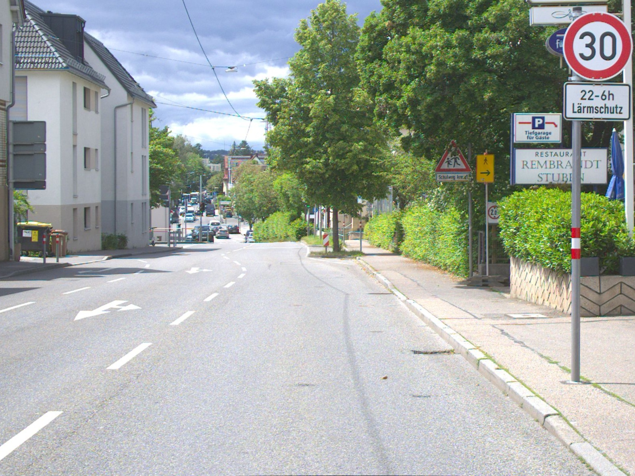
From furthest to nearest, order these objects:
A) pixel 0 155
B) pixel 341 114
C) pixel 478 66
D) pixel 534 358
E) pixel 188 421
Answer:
pixel 341 114 → pixel 0 155 → pixel 478 66 → pixel 534 358 → pixel 188 421

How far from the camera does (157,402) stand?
11.4 meters

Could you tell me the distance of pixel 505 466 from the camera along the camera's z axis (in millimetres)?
8736

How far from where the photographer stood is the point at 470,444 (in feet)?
31.4

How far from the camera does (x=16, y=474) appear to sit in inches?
326

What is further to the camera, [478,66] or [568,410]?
[478,66]

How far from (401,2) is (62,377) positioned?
1795cm

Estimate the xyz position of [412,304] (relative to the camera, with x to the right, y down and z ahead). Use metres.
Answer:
(1.79, 1.24, 25.59)

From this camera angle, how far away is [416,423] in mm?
10407

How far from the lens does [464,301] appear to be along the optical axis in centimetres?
2521

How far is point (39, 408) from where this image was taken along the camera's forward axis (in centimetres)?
1092

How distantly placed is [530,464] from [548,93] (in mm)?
19479

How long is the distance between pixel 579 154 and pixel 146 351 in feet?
41.1

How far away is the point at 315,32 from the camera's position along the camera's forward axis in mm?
58970

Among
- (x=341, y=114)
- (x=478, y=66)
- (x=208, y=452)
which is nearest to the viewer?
(x=208, y=452)

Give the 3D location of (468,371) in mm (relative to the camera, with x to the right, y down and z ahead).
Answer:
(1576, 1384, 14124)

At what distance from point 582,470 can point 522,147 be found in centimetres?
2207

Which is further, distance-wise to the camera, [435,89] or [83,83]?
[83,83]

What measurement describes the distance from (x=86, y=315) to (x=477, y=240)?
44.9ft

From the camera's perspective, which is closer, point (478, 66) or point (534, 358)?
point (534, 358)

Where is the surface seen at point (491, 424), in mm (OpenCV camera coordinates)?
(1338, 1420, 10409)

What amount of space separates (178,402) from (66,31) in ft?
180

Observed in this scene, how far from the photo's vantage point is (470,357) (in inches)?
616
